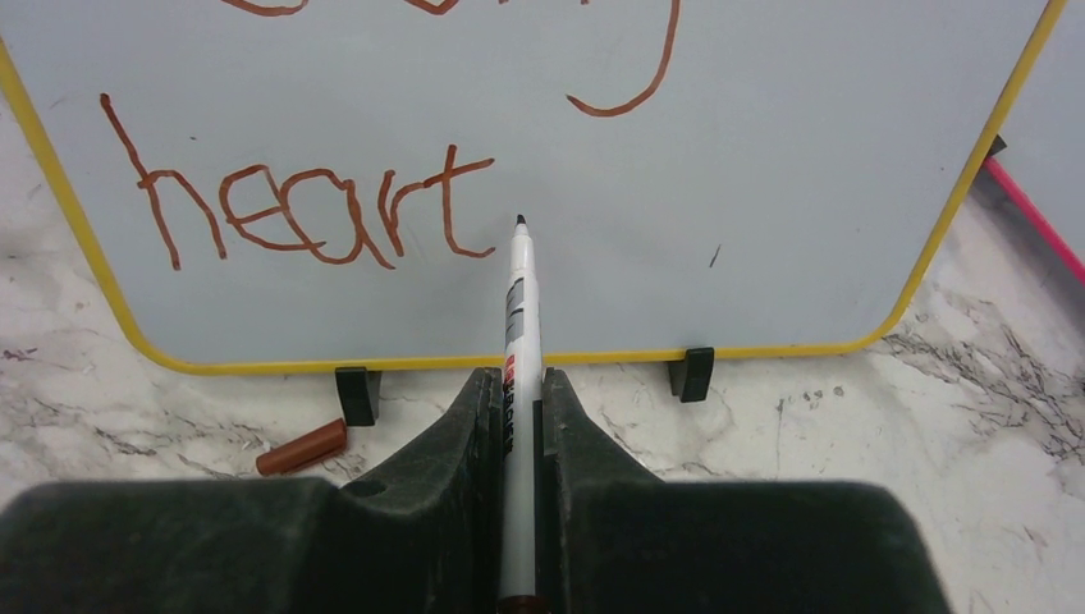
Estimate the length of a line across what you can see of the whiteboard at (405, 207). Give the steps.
Real size ≈ 35.0 cm
Opposite edges: (64, 207), (957, 207)
Size in the image = 957 - 64 = 893 px
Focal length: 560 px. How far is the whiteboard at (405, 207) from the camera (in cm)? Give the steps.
Depth = focal length · real size / size in the image = 560 · 35.0 / 893 = 21.9 cm
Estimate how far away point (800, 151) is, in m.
0.212
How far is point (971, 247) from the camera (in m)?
0.333
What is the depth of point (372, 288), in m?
0.230
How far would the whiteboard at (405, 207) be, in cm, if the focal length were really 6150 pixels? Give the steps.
Depth = focal length · real size / size in the image = 6150 · 35.0 / 893 = 241.0 cm
